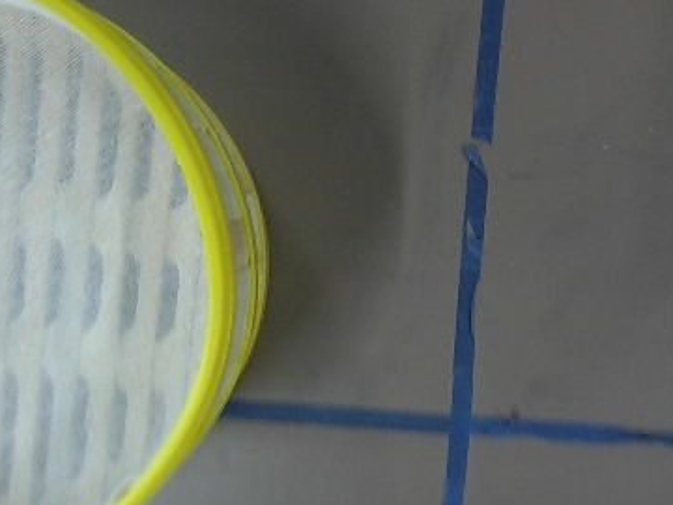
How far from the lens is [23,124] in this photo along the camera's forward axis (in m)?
0.326

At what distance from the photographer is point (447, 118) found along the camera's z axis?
1.330ft

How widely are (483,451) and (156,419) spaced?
0.546 ft

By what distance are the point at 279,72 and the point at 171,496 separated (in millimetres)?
210

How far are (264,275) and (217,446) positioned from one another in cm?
8.9

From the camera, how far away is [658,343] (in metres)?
0.407

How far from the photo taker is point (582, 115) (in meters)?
0.403

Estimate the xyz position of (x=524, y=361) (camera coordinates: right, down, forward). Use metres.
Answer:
(0.089, 0.052, 0.410)

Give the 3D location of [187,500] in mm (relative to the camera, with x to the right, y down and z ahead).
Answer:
(-73, 121, 419)

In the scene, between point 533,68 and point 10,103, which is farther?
point 533,68

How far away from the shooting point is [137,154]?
1.063 ft

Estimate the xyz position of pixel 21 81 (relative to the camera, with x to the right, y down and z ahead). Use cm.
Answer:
(-11.5, -6.2, 32.4)

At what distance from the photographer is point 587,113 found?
0.403 metres

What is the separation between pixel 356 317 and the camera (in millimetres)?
412

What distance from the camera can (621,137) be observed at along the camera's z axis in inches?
15.87

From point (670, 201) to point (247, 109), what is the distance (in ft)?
0.657

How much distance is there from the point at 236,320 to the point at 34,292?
82 mm

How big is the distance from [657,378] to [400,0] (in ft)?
0.699

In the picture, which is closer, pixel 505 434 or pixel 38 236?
pixel 38 236

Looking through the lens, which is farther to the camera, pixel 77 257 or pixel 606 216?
pixel 606 216

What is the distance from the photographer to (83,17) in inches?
11.27
